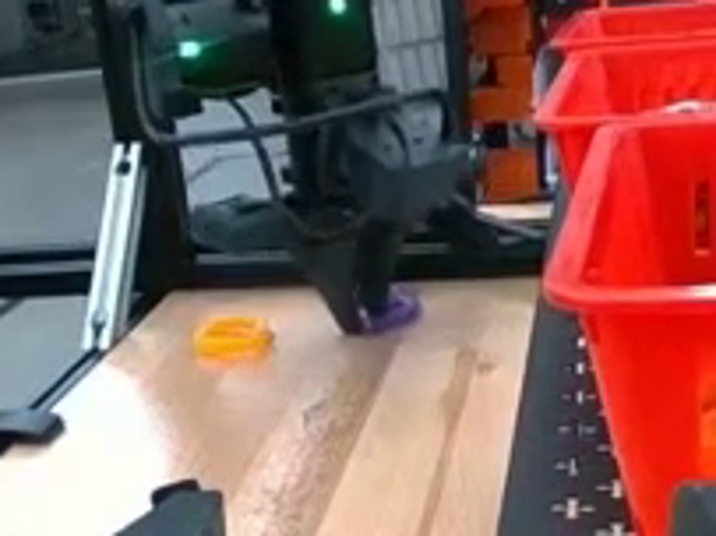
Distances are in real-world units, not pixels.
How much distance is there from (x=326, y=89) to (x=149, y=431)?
0.204 meters

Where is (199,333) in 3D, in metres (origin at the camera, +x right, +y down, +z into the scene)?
(-0.101, 0.042, 0.730)

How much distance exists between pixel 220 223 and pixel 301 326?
12.8cm

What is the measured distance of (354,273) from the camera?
0.669 metres

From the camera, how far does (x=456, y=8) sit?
3.057m

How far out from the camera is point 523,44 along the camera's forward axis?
302.6 centimetres

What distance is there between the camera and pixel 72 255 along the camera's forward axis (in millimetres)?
924

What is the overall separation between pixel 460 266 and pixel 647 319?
642 mm

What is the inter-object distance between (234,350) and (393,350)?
10.0cm

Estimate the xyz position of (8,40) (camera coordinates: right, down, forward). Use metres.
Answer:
(-1.375, -0.890, 4.563)

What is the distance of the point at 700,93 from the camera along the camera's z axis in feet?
1.115

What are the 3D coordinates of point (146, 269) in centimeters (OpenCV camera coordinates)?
(-15.2, 0.2, 82.5)

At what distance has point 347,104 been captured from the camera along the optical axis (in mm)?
616

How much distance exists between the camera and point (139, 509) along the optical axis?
0.532 meters

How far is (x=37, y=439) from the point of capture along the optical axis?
24.29 inches

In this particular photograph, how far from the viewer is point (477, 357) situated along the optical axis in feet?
2.177

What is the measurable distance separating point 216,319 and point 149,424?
6.38 inches

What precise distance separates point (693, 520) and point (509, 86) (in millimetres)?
3050
